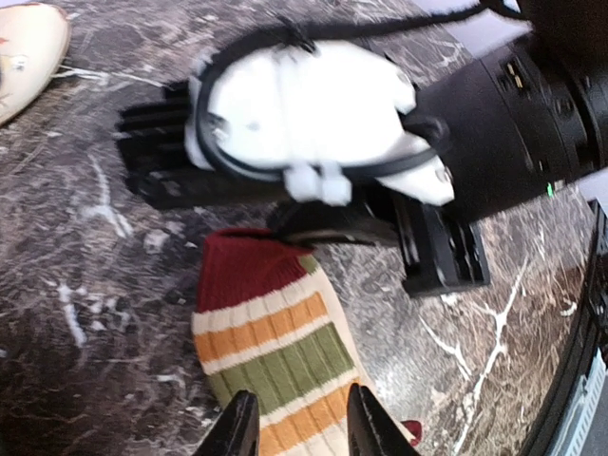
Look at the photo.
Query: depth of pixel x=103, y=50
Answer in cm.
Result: The depth is 23.4 centimeters.
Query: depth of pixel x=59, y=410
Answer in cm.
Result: The depth is 12.9 centimeters.
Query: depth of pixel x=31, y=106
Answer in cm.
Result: The depth is 19.1 centimeters.
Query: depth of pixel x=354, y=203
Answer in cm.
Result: The depth is 10.1 centimeters.
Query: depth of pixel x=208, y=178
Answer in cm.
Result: The depth is 8.2 centimeters.
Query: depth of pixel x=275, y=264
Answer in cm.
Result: The depth is 18.2 centimeters.
